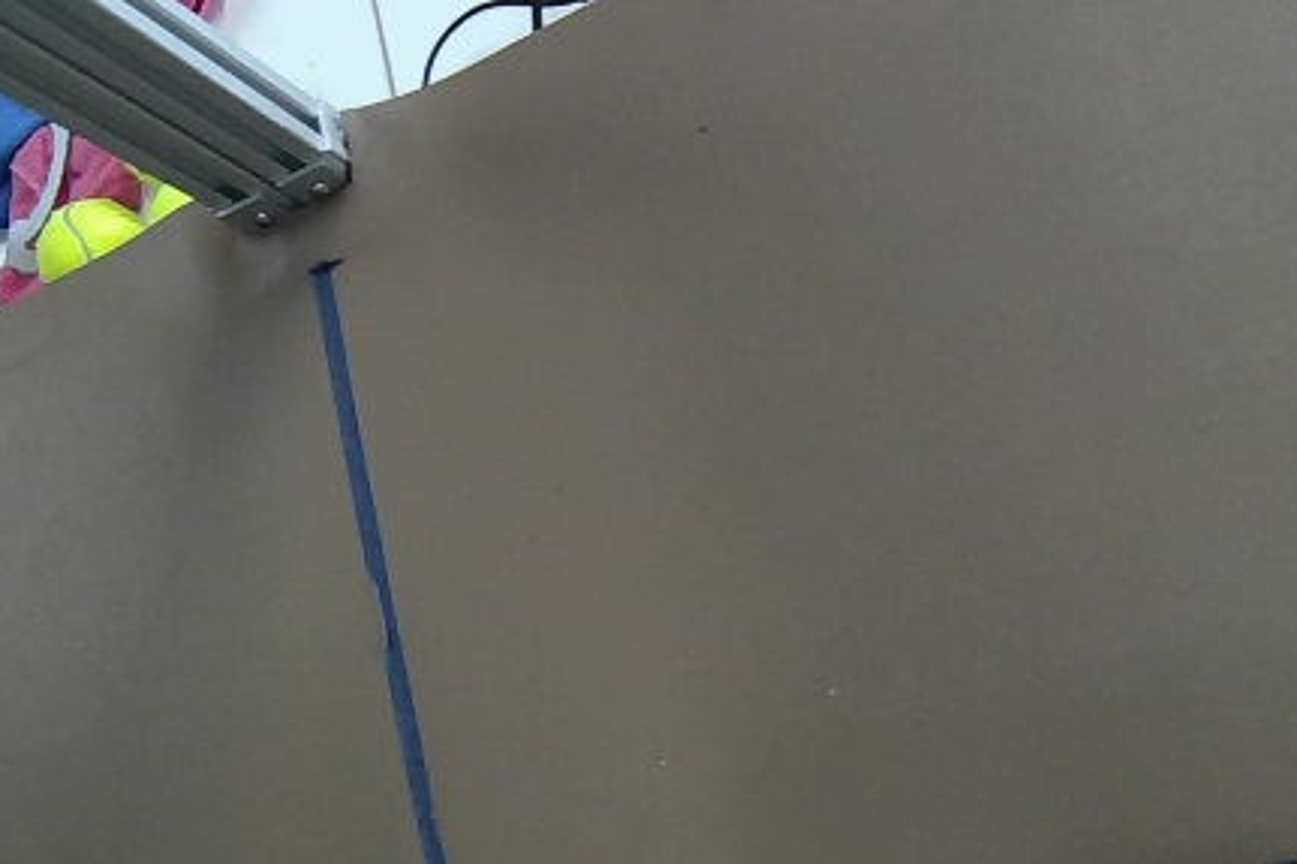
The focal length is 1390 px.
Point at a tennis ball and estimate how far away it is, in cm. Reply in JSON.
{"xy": [82, 230], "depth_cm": 77.7}
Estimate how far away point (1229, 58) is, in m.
0.47
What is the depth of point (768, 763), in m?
0.51
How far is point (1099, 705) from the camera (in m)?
0.46
